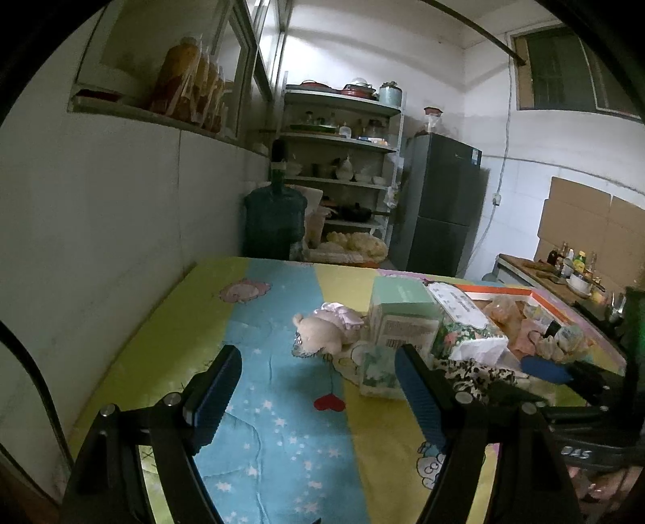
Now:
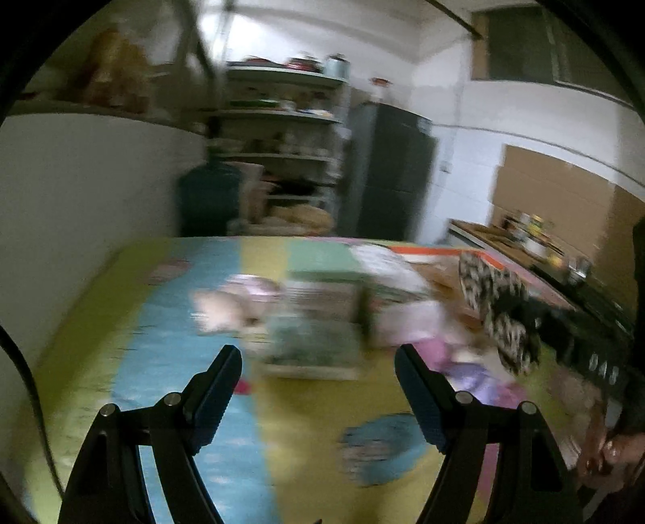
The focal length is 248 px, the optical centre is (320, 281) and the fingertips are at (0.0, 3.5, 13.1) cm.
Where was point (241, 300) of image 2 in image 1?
[338, 328]
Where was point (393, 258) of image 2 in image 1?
[461, 296]
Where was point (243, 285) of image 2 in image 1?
[335, 314]
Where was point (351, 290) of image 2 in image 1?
[432, 325]
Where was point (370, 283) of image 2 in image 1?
[444, 320]
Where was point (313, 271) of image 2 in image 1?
[396, 305]
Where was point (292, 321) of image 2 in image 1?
[379, 349]
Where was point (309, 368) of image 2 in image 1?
[395, 390]
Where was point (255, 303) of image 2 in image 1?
[348, 331]
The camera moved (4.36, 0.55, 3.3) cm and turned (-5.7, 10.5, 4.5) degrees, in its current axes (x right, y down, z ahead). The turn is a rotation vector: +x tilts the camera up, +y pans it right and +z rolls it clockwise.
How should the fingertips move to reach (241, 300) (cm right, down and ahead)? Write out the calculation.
Same point in image 1: (338, 328)
Lens distortion: small
With the camera's turn undone = (338, 328) rotated by (5.7, -10.5, -4.5) degrees = (295, 303)
Shift in x = 295 - 241 = 54 px
Pixels from centre = 295 - 320 = -25 px
Depth = (focal length × move right - pixels from centre × move ahead) / shift = (248 × 4.36 - (-25) × 3.3) / 54 = (1081.28 - (-82.5)) / 54 = 1163.78 / 54 = 21.6 cm
Right of the camera ≈ -7.1 cm
Down from the camera ≈ 1.7 cm
From the fingertips = (right, down, depth) - fingertips = (-7.1, 1.7, 21.6) - (0.0, 3.5, 13.1) = (-7.1, -1.8, 8.5) cm
Between the fingers? no
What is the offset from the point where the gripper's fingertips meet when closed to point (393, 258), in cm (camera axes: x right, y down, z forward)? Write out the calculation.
Same point in image 1: (461, 296)
Lens distortion: too large to triangulate
Depth by eye ≈ 28.1 cm
Right of the camera ≈ 8.6 cm
Down from the camera ≈ -2.7 cm
From the fingertips = (right, down, depth) - fingertips = (8.6, -2.7, 28.1) - (0.0, 3.5, 13.1) = (8.6, -6.2, 15.0) cm
Between the fingers? no
